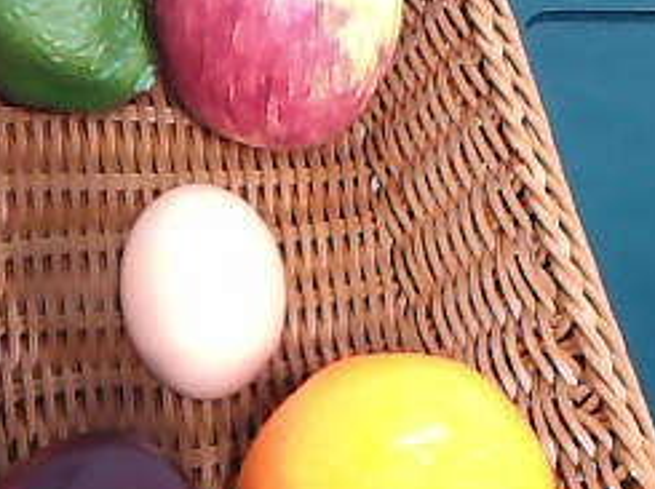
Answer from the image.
If a crop box centered on the egg at [201, 257] were slid until it was centered on the orange fruit at [397, 484], would it slide left or right? Answer: right
If a zoomed-in crop is centered on the orange fruit at [397, 484] and I want it on the egg at [201, 257] instead, which way do I slide the crop, right or left? Answer: left
